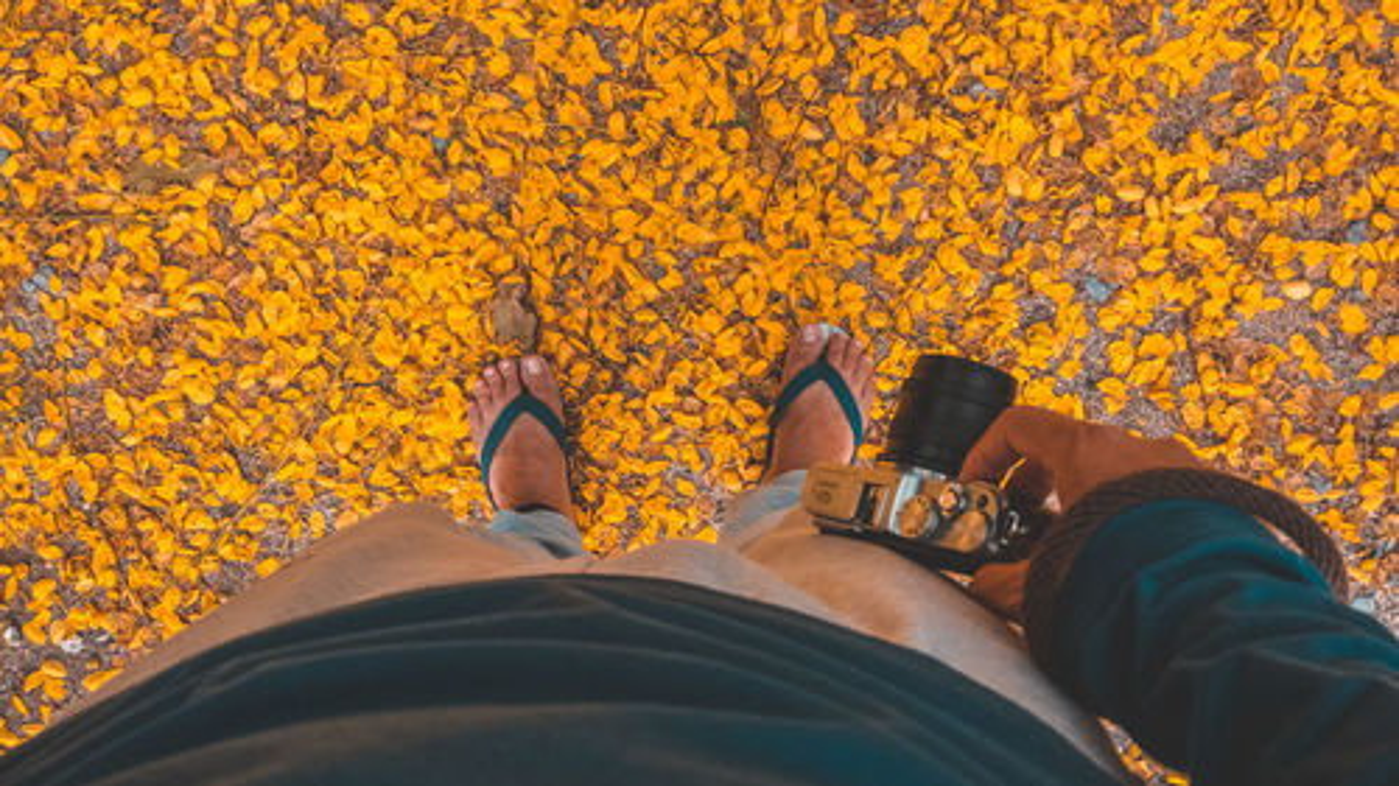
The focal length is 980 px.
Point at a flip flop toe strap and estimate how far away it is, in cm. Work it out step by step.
Location: (510, 420)
Opposite edges: (482, 462), (544, 404)
Span in the image = √((544 - 482)² + (462 - 404)²) = 85 px
Actual span ≈ 9.5 cm
Depth = focal length × actual span / span in the image = 980 × 9.5 / 85 = 109.5 cm
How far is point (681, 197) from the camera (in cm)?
110.4
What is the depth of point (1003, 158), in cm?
109.0
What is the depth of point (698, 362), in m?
1.12
